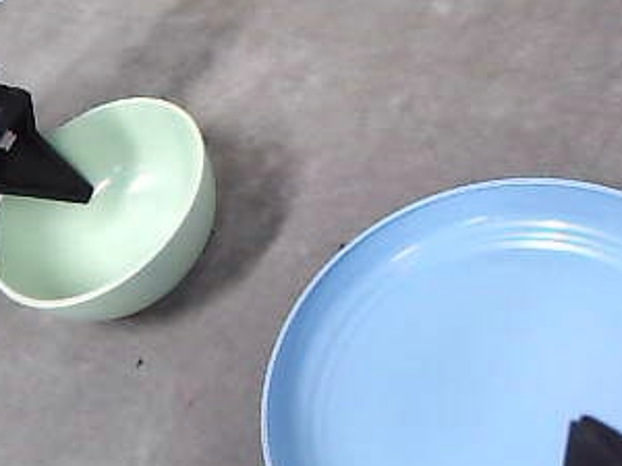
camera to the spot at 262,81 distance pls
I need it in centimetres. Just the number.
57.0

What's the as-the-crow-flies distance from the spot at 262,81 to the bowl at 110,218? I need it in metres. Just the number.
0.126

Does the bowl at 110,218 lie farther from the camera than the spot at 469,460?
yes

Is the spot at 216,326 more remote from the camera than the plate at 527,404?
yes

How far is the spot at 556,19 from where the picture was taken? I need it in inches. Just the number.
20.1

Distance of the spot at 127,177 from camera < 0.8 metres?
yes

